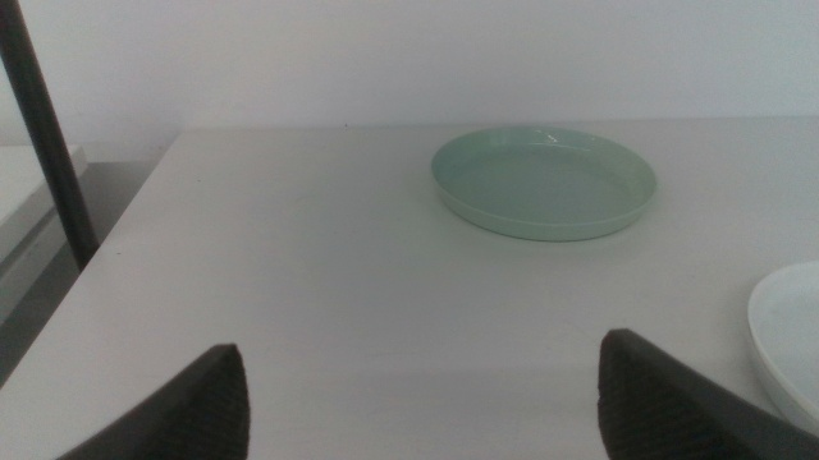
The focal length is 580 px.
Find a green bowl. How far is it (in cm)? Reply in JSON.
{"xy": [544, 182], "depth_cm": 51.1}
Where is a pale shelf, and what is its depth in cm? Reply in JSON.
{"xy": [26, 192], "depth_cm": 49.8}
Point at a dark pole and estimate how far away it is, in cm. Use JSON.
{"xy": [46, 128], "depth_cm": 38.2}
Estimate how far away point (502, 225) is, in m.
0.43
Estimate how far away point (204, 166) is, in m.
0.55
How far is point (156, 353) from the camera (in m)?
0.34
